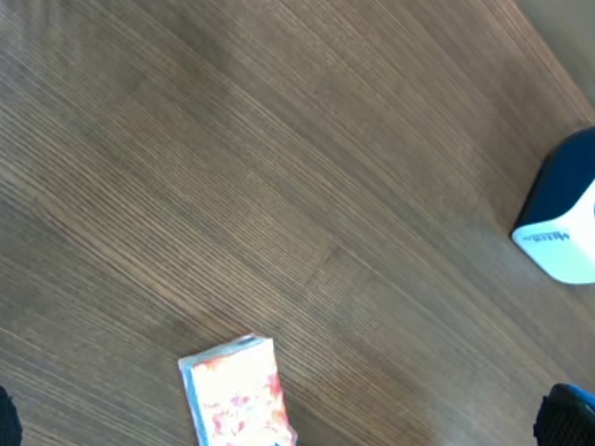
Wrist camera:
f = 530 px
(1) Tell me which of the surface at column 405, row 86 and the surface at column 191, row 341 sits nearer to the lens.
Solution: surface at column 191, row 341
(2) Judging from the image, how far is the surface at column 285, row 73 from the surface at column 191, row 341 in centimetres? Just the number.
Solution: 18.4
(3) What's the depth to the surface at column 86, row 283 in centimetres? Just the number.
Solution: 28.4
